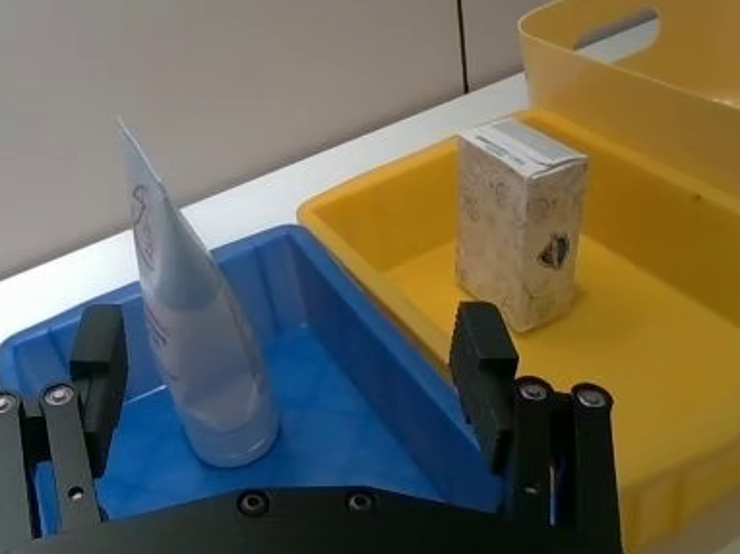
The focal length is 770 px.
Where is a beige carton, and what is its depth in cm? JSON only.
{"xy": [520, 177], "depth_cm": 36.6}
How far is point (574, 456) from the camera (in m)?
0.140
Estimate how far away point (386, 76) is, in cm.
64.5
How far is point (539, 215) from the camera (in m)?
0.374
